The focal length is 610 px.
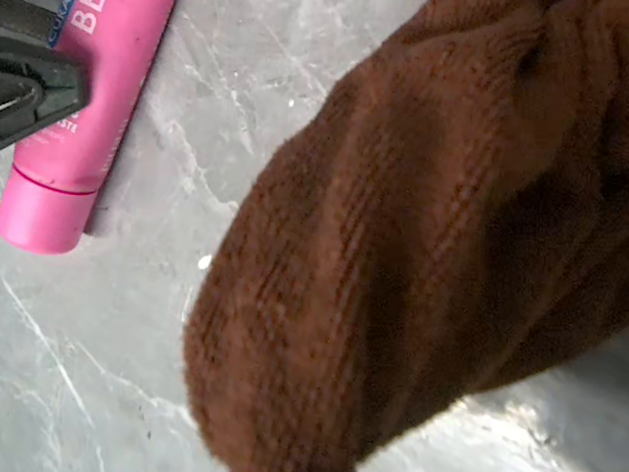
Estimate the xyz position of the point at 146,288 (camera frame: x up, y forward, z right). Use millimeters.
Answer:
(-15, 207, -57)

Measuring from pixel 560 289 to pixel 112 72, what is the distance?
0.472 ft

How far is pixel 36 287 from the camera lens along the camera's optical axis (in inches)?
9.41

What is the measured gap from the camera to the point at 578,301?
0.120 m

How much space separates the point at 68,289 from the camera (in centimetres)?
22.9

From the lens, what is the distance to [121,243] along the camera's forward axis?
212 mm

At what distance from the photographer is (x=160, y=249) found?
202 mm

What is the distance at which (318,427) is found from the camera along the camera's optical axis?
73mm

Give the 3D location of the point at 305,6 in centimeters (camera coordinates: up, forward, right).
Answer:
(6.1, 16.6, -0.3)

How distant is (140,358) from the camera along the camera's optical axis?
21.1cm

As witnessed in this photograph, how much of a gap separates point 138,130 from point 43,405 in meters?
0.110

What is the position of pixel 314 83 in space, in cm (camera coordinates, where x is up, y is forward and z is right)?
(4.0, 16.7, 0.0)

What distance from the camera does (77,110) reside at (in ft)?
0.618

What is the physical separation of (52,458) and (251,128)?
0.480 feet

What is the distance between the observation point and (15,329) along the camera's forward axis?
248 mm
